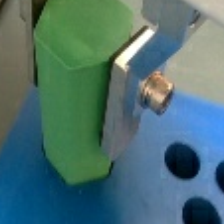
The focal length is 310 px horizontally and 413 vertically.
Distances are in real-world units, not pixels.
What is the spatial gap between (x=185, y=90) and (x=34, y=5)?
170 mm

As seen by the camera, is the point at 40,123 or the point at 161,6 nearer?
the point at 161,6

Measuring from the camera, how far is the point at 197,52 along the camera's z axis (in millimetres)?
296

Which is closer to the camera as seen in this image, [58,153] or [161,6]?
[161,6]

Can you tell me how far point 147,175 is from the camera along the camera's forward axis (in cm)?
17.0

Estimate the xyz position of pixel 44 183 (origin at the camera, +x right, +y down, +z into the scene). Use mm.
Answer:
(-35, 28, 157)

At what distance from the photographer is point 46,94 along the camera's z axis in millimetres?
135

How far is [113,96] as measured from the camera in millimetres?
119

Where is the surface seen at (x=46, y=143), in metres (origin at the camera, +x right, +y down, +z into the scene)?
(-0.034, 0.012, 0.158)

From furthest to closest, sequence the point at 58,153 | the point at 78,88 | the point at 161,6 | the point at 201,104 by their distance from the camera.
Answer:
the point at 201,104, the point at 58,153, the point at 78,88, the point at 161,6

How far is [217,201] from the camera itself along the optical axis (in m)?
0.166

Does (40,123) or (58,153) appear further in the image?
(40,123)

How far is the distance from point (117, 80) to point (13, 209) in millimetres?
75

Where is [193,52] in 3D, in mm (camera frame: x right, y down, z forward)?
(70, -38, 296)

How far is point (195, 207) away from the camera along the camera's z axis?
0.170 meters

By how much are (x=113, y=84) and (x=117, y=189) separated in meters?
0.061

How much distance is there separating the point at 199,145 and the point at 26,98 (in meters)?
0.101

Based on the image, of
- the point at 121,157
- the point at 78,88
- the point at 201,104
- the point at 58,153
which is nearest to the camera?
the point at 78,88

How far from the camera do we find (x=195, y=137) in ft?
0.588

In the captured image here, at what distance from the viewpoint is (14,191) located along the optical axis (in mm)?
152

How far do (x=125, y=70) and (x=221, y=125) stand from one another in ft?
0.314

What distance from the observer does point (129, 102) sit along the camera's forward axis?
12.0 centimetres

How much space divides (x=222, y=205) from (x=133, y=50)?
3.45 inches
